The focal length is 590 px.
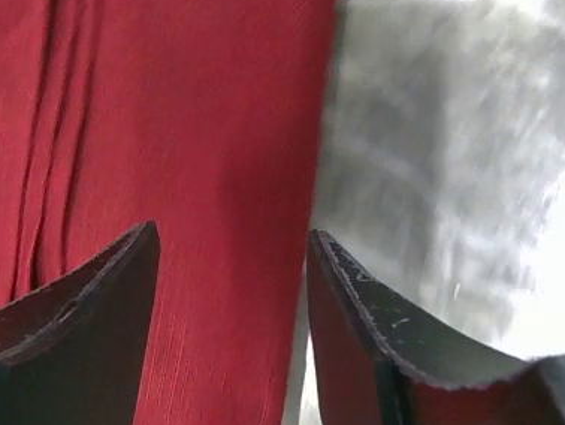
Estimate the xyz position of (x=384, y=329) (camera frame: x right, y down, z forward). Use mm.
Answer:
(15, 17, 86)

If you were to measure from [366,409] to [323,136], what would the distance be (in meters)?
0.12

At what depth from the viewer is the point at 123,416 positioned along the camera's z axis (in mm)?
115

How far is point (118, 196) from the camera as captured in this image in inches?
7.71

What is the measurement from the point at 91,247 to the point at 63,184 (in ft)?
0.08

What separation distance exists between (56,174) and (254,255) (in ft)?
0.25

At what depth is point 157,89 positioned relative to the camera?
0.18 meters

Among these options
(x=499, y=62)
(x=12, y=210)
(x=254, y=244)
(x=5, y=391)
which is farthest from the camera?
(x=12, y=210)

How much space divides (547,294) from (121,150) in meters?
0.14

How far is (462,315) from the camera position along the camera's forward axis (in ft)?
0.58

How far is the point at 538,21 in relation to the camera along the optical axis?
6.19 inches

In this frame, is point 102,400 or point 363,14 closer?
point 102,400

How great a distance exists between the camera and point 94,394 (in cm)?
9.5

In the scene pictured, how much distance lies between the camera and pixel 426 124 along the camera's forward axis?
17.0cm

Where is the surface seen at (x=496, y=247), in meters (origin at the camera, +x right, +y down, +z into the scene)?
(0.061, 0.010, 0.172)

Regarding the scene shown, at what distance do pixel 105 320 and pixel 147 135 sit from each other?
101mm

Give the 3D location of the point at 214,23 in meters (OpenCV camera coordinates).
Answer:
(-0.021, -0.058, 0.175)

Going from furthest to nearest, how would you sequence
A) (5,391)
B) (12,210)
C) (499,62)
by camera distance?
(12,210)
(499,62)
(5,391)

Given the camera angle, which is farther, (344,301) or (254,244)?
(254,244)

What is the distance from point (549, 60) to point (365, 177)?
5.9 cm

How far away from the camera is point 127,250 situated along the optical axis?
0.12 metres

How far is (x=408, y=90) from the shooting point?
17.0cm

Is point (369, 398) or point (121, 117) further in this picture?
point (121, 117)
